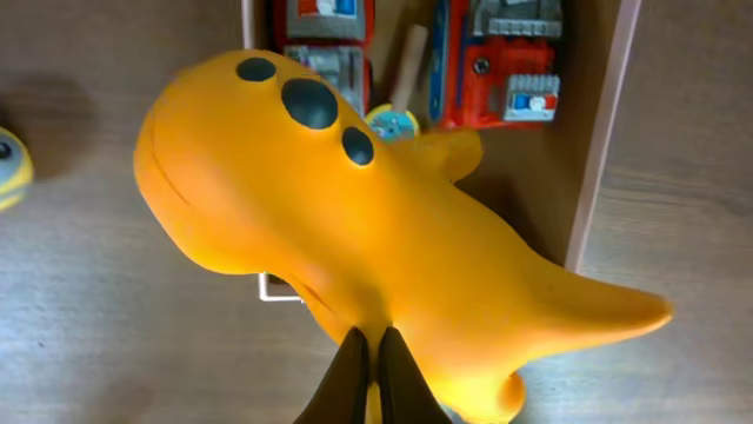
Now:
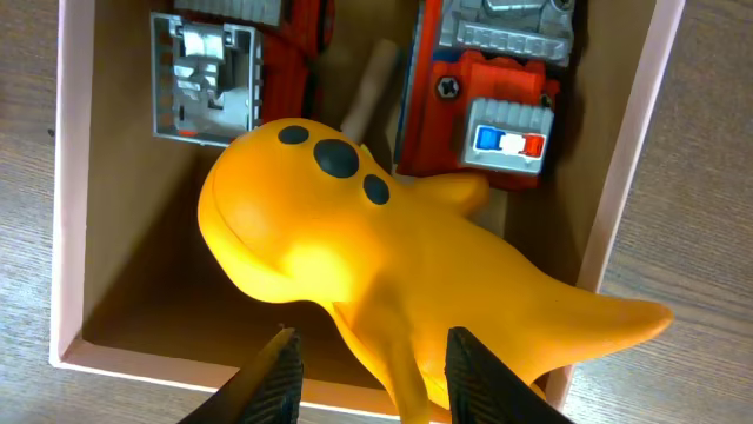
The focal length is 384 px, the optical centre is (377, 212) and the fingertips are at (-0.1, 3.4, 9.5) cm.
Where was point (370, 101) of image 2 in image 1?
[411, 75]
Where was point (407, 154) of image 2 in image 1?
[448, 114]
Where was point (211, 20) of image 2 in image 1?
[322, 44]
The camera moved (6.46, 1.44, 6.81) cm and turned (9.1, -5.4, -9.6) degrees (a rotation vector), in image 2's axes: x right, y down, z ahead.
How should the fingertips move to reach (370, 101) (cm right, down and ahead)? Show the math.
Match in image 1: (411, 75)
Lens distortion: small
With the camera's turn undone = (411, 75) rotated by (-9.1, 5.4, 9.6) degrees = (463, 149)
Disparity in x = 463 - 370 = 93 px
Pixels from centre = 463 - 377 = 86 px
Depth = (focal length * move right - pixels from centre * move ahead) / disparity = (384 * 6.46 - 86 * 6.81) / 93 = (2480.64 - 585.66) / 93 = 1894.98 / 93 = 20.4 cm
Right of the camera = (x - centre x) * depth / focal length = (370 - 377) * 20.4 / 384 = -0.4 cm
Down from the camera = (y - centre y) * depth / focal length = (101 - 212) * 20.4 / 384 = -5.9 cm
Offset = (right, down, depth) - fingertips = (-0.4, -5.9, 20.4) - (-0.1, 3.4, 9.5) = (-0.3, -9.3, 10.9) cm
Is that point where the fingertips would close? no
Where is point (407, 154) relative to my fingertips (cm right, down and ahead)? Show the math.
Match in image 1: (448, 114)
Lens distortion: small
With the camera's turn undone = (448, 114) rotated by (-9.1, 5.4, 9.6) degrees = (494, 191)
Disparity in x = 494 - 407 = 87 px
Pixels from centre = 494 - 377 = 117 px
Depth = (focal length * move right - pixels from centre * move ahead) / disparity = (384 * 6.46 - 117 * 6.81) / 87 = (2480.64 - 796.77) / 87 = 1683.87 / 87 = 19.4 cm
Right of the camera = (x - centre x) * depth / focal length = (407 - 377) * 19.4 / 384 = 1.5 cm
Down from the camera = (y - centre y) * depth / focal length = (154 - 212) * 19.4 / 384 = -2.9 cm
Offset = (right, down, depth) - fingertips = (1.5, -2.9, 19.4) - (-0.1, 3.4, 9.5) = (1.6, -6.3, 9.9) cm
Is that point where the fingertips would close? no
